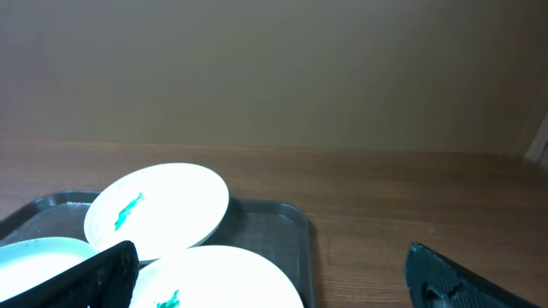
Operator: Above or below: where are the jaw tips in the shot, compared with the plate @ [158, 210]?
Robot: In the shot, the jaw tips are below the plate @ [158, 210].
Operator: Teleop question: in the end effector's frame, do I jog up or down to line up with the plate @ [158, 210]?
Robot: Go down.
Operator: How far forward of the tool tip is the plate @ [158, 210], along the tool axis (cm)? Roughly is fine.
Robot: 26 cm along the approach axis.
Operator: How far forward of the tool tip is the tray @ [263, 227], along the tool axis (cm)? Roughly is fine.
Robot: 23 cm along the approach axis.
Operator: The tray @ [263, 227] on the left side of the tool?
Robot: Yes
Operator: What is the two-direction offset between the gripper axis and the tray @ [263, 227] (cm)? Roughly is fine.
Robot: Shift 1 cm left and 18 cm down.
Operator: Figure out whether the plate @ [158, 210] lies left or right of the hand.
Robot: Looks like left.
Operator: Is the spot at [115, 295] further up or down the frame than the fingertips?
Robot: The spot at [115, 295] is further down in the frame.
